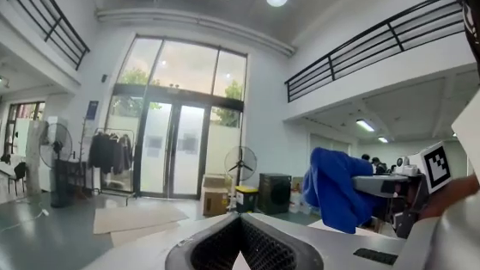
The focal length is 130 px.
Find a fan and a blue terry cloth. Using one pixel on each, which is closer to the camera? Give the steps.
Fan: at (241, 159), depth ≈ 301.3 cm
Blue terry cloth: at (346, 208), depth ≈ 16.8 cm
Depths: 16.8 < 301.3
Answer: blue terry cloth
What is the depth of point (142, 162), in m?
2.67
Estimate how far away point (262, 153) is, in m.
3.44
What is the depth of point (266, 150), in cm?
349.3
